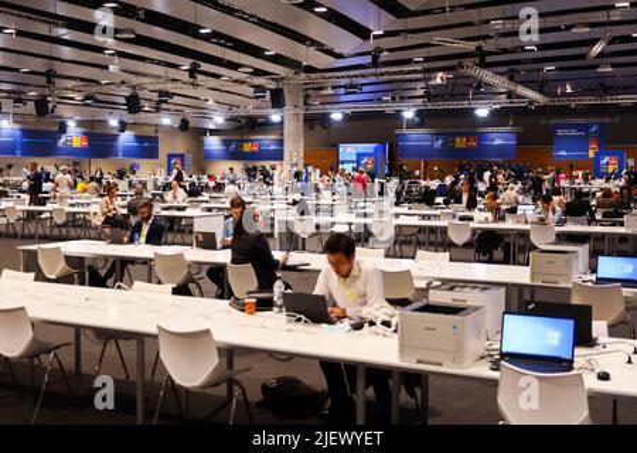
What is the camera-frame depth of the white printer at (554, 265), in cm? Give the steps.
Edge pixels: (528, 264), (578, 264)
Physical span across the line of sight ~ 40.3 cm
Span in the image = 578 - 528 = 50 px
Focal length ~ 690 px
Depth = focal length * physical span / span in the image = 690 * 40.3 / 50 = 556.1 cm
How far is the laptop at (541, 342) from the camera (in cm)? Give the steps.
Edge pixels: (500, 342), (575, 342)
Physical span across the line of sight ~ 35.2 cm
Span in the image = 575 - 500 = 75 px
Depth = focal length * physical span / span in the image = 690 * 35.2 / 75 = 323.8 cm
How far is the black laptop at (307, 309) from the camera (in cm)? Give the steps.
Edge pixels: (283, 304), (328, 310)
Physical span across the line of sight ~ 26.5 cm
Span in the image = sqrt((328 - 283)**2 + (310 - 304)**2) = 45 px
Depth = focal length * physical span / span in the image = 690 * 26.5 / 45 = 406.3 cm
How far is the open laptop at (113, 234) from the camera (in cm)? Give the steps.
Edge pixels: (101, 232), (127, 234)
Physical span across the line of sight ~ 31.5 cm
Span in the image = sqrt((127 - 101)**2 + (234 - 232)**2) = 26 px
Depth = focal length * physical span / span in the image = 690 * 31.5 / 26 = 836.0 cm
